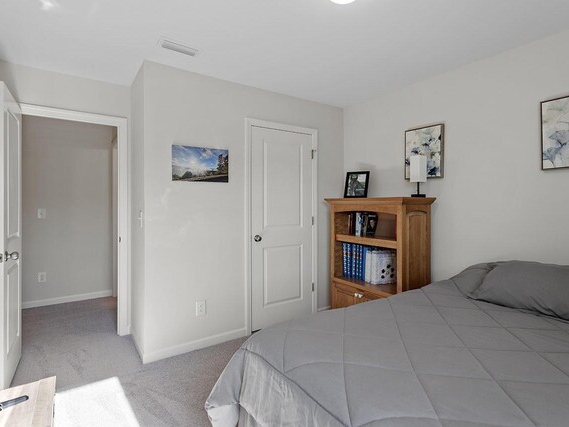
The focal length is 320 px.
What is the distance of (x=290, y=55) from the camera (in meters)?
2.42

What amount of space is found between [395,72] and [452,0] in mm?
963

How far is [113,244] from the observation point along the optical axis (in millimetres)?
4339

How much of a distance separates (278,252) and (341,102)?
178 centimetres

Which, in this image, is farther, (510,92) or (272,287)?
(272,287)

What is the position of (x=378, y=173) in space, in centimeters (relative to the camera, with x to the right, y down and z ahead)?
(97, -41, 328)

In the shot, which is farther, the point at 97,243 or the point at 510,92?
the point at 97,243

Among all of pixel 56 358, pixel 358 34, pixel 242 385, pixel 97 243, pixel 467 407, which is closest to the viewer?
pixel 467 407

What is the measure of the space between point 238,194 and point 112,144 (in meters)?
2.37

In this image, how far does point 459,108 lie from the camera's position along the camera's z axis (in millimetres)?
2580

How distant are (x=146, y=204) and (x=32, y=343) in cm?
169

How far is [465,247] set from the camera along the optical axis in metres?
2.56

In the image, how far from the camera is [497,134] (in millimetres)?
2353

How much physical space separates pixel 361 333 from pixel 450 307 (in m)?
0.69

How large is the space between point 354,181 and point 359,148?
0.40m

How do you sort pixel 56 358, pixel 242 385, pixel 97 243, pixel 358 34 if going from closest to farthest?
pixel 242 385 < pixel 358 34 < pixel 56 358 < pixel 97 243

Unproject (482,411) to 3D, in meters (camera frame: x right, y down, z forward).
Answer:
(0.55, 0.55, 0.88)

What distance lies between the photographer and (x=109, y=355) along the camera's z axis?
267 centimetres

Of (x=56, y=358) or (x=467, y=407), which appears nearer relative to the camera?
(x=467, y=407)

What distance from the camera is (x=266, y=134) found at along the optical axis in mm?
3142

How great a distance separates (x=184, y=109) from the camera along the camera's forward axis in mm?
2699

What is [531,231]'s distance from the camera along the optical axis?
2.18m

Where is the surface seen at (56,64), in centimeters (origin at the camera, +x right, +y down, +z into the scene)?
(-180, -118, 257)
